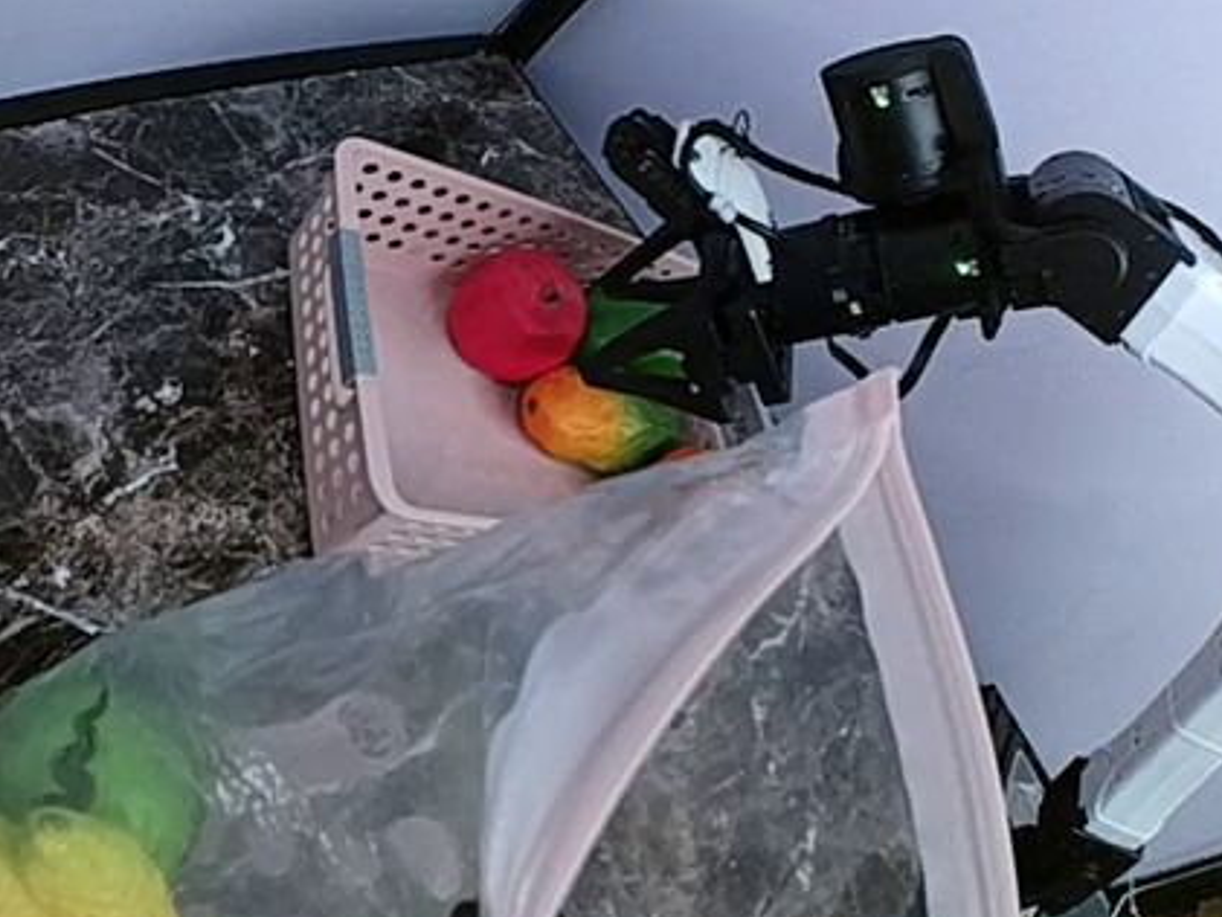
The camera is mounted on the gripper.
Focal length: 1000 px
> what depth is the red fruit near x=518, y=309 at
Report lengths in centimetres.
54.8 centimeters
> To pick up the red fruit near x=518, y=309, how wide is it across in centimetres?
7.7 centimeters
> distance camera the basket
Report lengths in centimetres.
52.3 centimeters
